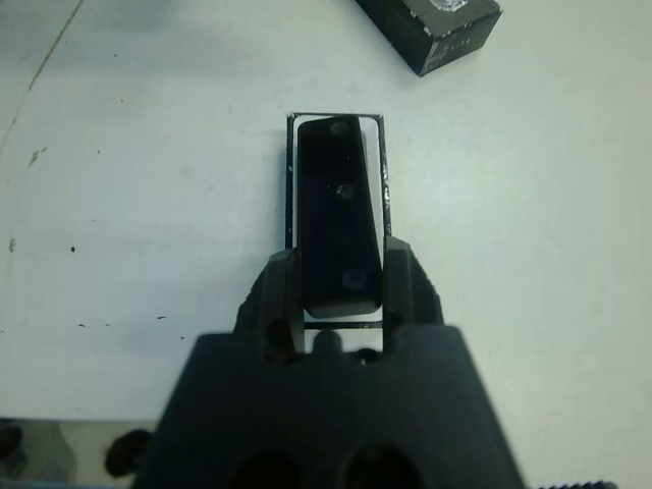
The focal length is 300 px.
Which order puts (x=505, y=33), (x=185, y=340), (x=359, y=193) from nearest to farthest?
(x=359, y=193) < (x=185, y=340) < (x=505, y=33)

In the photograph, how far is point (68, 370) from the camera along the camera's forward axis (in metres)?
0.138

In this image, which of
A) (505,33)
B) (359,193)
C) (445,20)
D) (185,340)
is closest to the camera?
(359,193)

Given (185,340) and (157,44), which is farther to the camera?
(157,44)

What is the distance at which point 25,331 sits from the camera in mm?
140

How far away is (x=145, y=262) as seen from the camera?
0.151 m

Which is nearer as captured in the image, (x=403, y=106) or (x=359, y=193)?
(x=359, y=193)

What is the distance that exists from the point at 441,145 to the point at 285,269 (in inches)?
5.31

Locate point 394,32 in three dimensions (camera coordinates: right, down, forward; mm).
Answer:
(36, -141, 185)

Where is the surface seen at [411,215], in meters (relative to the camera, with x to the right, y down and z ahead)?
(0.041, -0.025, 0.167)

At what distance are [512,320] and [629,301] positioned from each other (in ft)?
0.229

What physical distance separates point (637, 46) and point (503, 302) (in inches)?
9.07

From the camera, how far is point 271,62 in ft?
0.606

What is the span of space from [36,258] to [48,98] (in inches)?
3.82

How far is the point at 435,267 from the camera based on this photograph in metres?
0.161

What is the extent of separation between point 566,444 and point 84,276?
25.0cm

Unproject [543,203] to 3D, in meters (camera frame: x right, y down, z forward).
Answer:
(0.119, -0.034, 0.173)

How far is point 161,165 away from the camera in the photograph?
6.46 inches

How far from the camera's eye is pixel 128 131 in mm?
167

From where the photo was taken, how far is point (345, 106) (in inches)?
7.12

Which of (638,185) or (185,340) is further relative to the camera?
(638,185)

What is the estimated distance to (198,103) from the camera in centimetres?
17.5

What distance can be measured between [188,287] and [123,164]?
0.079m
